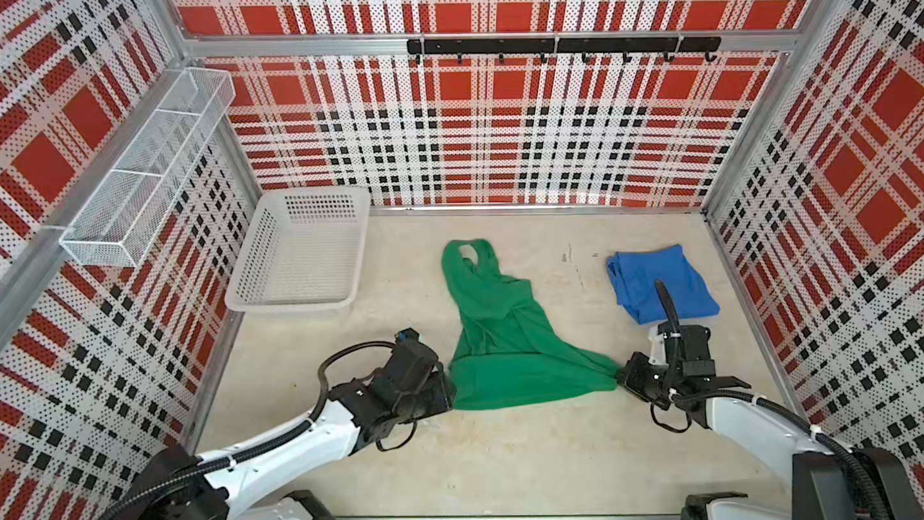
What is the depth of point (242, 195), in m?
1.18
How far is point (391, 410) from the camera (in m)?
0.65
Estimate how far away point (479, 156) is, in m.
1.17
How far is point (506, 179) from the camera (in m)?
1.24
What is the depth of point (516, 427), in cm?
88.3
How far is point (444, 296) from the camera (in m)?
1.07
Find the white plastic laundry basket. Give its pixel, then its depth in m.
(302, 250), 1.152 m
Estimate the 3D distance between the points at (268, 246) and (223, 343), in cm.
23.9
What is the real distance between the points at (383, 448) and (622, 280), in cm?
63.9
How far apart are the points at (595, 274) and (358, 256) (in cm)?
54.5
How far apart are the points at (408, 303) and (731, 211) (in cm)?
84.4
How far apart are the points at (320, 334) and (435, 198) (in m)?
0.48
